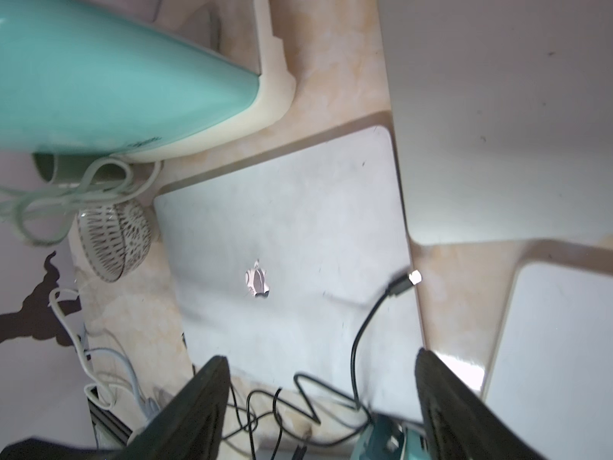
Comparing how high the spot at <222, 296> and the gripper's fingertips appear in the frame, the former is higher.
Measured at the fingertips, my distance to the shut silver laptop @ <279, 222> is 15 cm.
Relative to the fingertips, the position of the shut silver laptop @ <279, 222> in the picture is higher.
